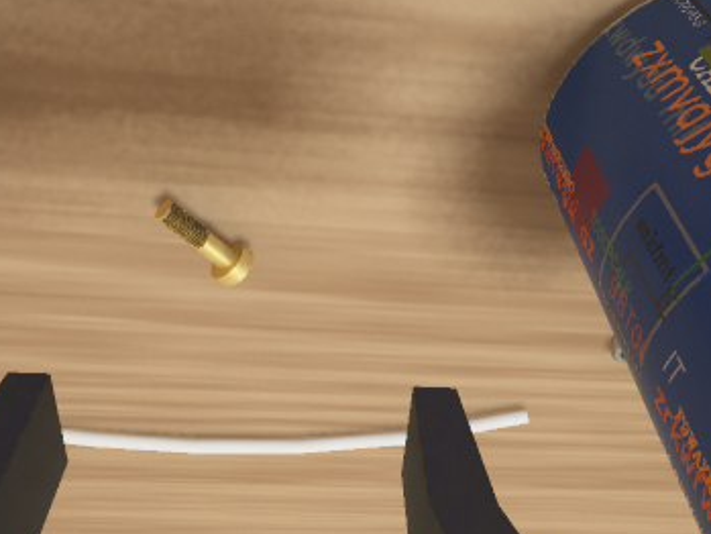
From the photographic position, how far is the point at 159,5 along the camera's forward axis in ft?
0.52

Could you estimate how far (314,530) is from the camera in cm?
31.1

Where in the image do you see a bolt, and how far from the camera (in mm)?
(223,253), 194 mm

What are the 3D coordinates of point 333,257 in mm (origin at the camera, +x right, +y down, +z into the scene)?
(-6, -2, 209)

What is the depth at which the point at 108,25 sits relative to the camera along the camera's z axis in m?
0.16

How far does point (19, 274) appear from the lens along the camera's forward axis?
20.2 cm

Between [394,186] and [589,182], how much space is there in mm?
53

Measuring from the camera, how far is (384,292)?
22.0cm

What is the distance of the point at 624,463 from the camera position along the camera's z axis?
0.964 ft

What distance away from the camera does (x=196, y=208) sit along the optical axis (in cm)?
19.3

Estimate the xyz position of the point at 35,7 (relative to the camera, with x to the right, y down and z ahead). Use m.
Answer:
(-0.065, -0.052, 0.154)

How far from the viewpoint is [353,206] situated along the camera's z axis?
0.20 metres

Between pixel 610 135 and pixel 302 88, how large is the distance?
0.214 ft
